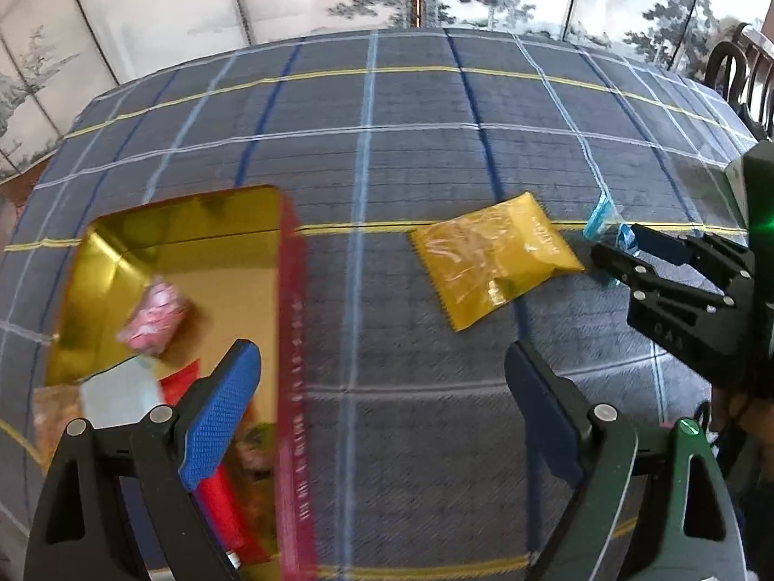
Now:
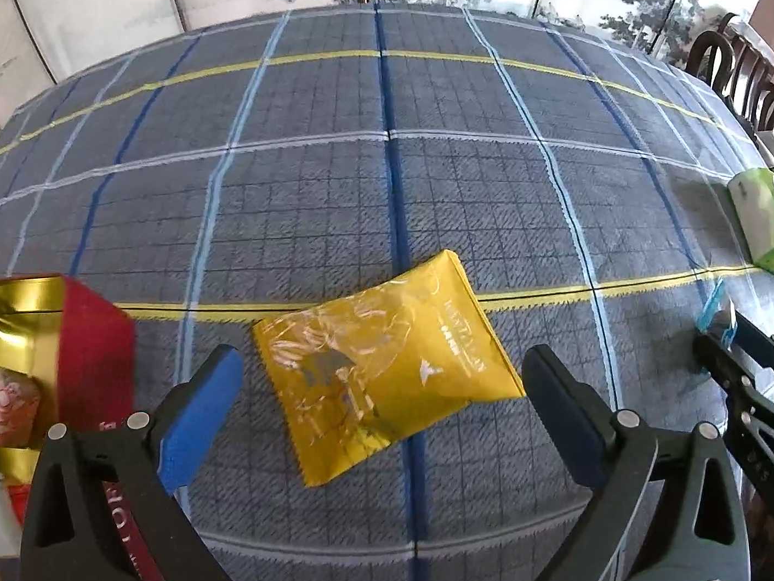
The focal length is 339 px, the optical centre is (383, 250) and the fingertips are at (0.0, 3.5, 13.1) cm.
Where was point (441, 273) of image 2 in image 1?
[527, 203]
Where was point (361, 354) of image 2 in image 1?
[490, 239]
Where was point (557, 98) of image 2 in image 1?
[588, 105]
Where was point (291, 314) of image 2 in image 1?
[439, 223]
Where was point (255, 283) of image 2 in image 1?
[406, 209]
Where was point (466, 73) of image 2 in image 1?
[523, 86]
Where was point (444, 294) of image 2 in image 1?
[530, 213]
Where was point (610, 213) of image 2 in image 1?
[629, 181]
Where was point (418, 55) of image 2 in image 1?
[487, 72]
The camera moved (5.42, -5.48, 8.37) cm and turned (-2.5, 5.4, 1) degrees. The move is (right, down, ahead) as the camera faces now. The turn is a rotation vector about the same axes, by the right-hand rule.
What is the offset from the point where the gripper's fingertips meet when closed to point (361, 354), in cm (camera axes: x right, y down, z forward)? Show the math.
In image 1: (490, 239)
Lens distortion: small
With the camera's turn undone = (490, 239) rotated by (2.5, -5.4, -1) degrees = (456, 223)
Disparity in y = 223 - 354 = -131 px
Pixels from centre = 223 - 250 = -27 px
Depth = (focal length * move down - pixels from centre * move ahead) / disparity = (339 * (-5.48) - (-27) * 8.37) / (-131) = (-1857.72 - (-225.99)) / (-131) = -1631.73 / (-131) = 12.5 cm
Right of the camera = (x - centre x) * depth / focal length = (361 - 383) * 12.5 / 339 = -0.8 cm
Down from the camera = (y - centre y) * depth / focal length = (354 - 250) * 12.5 / 339 = 3.8 cm
Offset = (right, down, depth) - fingertips = (-0.8, 3.8, 12.5) - (0.0, 3.5, 13.1) = (-0.8, 0.3, -0.6) cm
Would closing now pinch that exact spot? yes
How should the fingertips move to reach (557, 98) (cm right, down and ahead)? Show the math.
In image 1: (588, 105)
Lens distortion: too large to triangulate
Estimated depth ~ 23.5 cm
Right of the camera ~ 14.6 cm
Down from the camera ~ -12.7 cm
Offset = (right, down, depth) - fingertips = (14.6, -12.7, 23.5) - (0.0, 3.5, 13.1) = (14.6, -16.2, 10.4) cm
Would closing now pinch that exact spot? no
